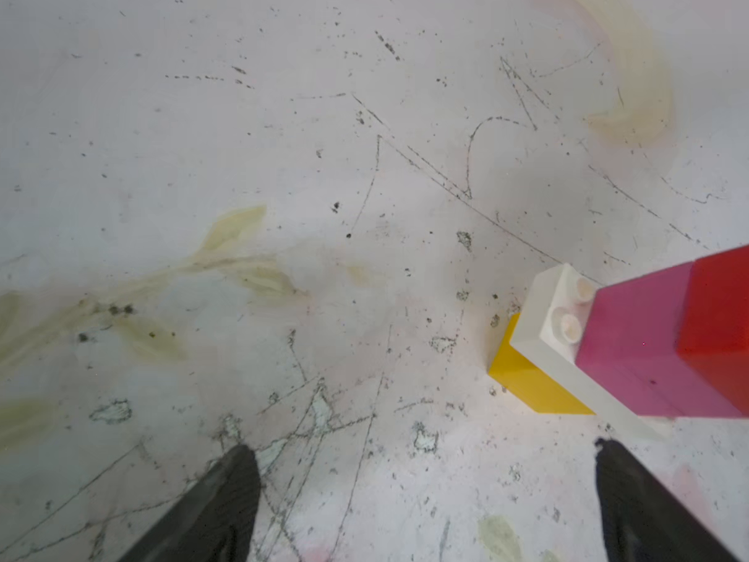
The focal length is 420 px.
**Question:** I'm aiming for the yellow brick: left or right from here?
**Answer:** right

